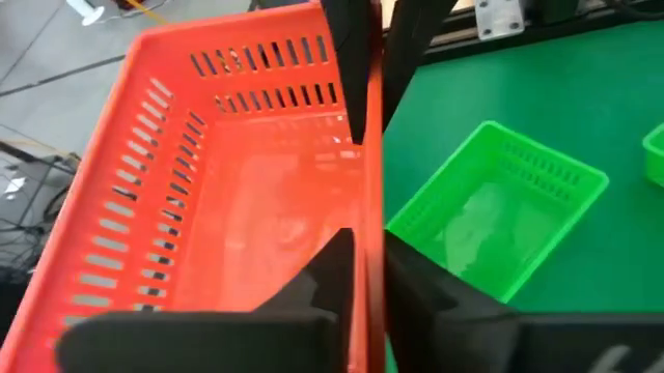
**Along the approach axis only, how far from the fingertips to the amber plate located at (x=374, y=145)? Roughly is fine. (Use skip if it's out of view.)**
skip

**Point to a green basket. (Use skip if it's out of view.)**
(x=488, y=212)

